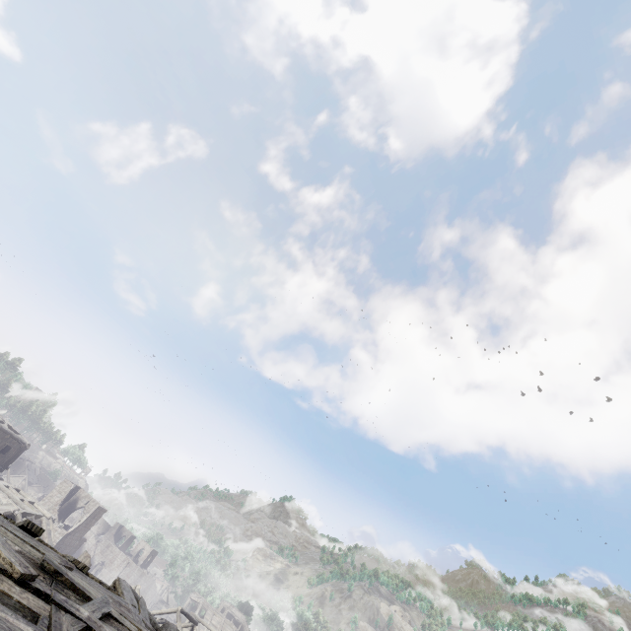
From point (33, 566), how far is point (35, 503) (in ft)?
130

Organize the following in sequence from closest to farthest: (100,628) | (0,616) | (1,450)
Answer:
(0,616) < (100,628) < (1,450)

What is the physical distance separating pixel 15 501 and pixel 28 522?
34.4 meters

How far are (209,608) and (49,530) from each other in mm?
38098

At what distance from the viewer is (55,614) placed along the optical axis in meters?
4.98

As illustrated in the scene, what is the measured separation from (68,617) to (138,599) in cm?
572

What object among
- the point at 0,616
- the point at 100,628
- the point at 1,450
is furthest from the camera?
the point at 1,450

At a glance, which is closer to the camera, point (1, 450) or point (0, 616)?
point (0, 616)

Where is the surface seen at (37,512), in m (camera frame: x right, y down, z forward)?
(-27.60, 19.56, 31.38)

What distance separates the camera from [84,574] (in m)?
7.67

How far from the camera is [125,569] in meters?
69.3

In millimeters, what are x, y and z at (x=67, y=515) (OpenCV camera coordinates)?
(-37013, 29802, 47094)

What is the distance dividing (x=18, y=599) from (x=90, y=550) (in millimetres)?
82667

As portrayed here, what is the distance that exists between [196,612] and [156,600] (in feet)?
76.2

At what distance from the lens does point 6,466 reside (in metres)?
38.0

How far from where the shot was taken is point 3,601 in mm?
4547

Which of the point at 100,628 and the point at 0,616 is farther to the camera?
the point at 100,628

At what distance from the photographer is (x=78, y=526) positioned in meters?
43.5

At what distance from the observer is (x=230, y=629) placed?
5419cm

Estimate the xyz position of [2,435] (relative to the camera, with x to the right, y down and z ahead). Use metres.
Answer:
(-35.04, 13.41, 35.31)

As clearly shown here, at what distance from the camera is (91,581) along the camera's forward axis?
7.57 metres

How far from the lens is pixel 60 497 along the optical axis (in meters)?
43.9
